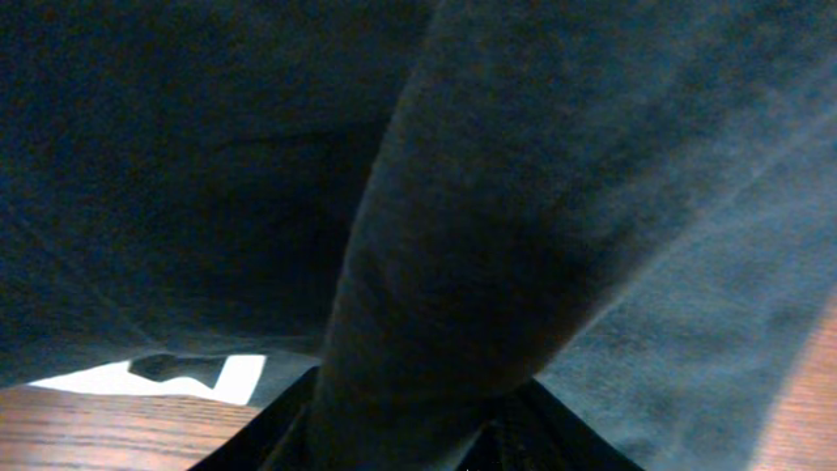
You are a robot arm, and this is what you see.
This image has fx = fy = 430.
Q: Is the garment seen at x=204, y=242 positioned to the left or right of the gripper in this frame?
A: Left
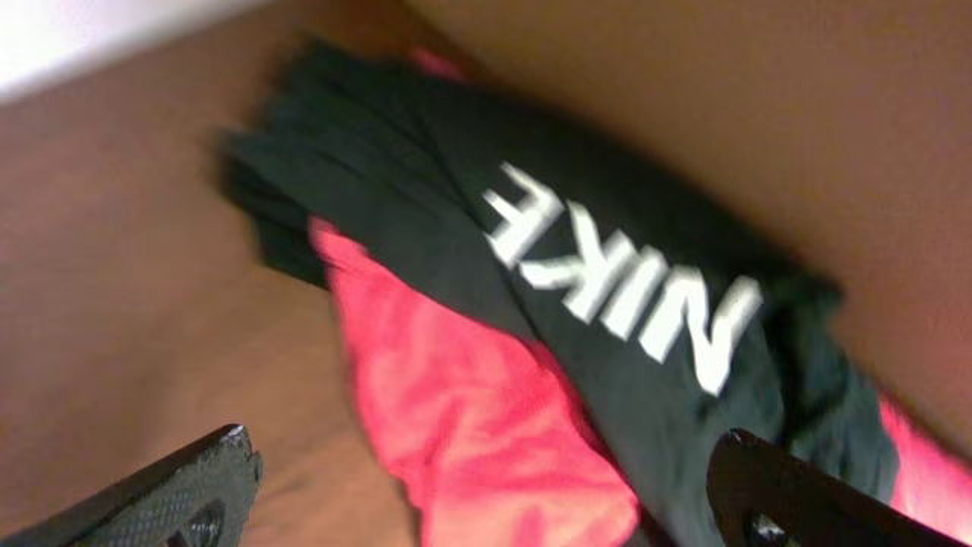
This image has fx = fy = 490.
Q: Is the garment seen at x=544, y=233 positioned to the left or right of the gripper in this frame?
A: Right
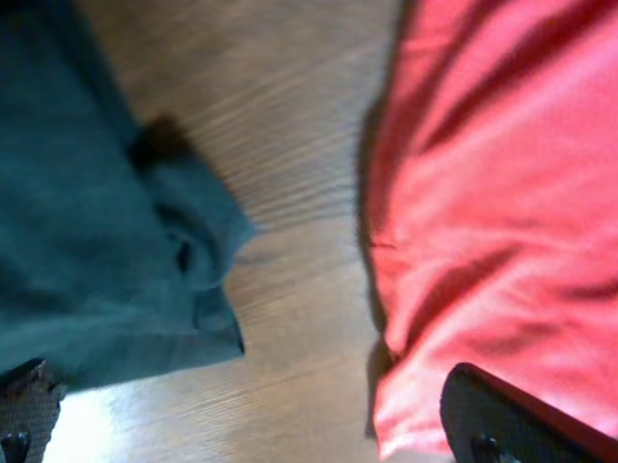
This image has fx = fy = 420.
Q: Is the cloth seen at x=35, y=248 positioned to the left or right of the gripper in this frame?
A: Left
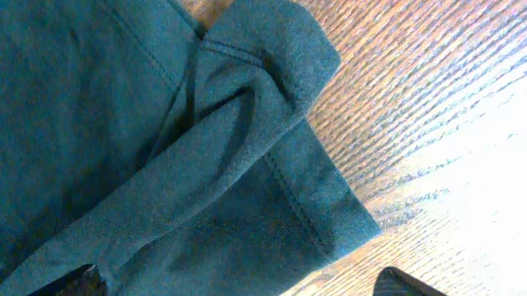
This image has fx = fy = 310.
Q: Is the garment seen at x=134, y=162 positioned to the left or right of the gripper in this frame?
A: Left
